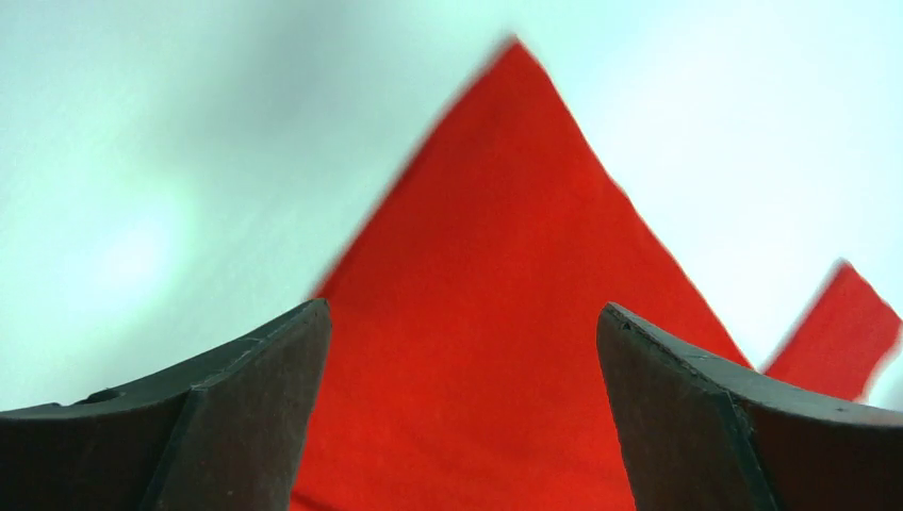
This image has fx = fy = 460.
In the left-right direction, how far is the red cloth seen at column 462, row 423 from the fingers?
2 millimeters to the right
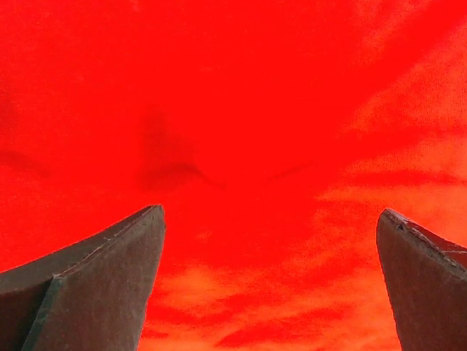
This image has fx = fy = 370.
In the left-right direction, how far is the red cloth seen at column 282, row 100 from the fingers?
8 millimeters to the right
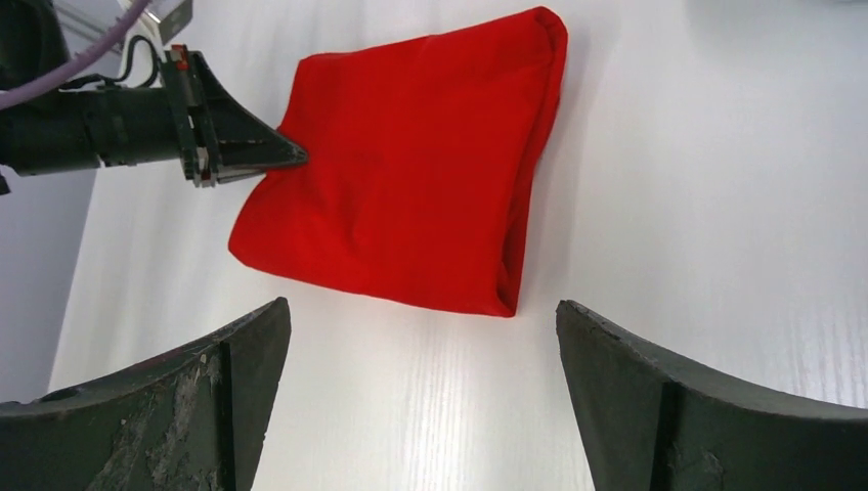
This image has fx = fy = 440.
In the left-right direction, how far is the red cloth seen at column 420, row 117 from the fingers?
6 millimeters to the left
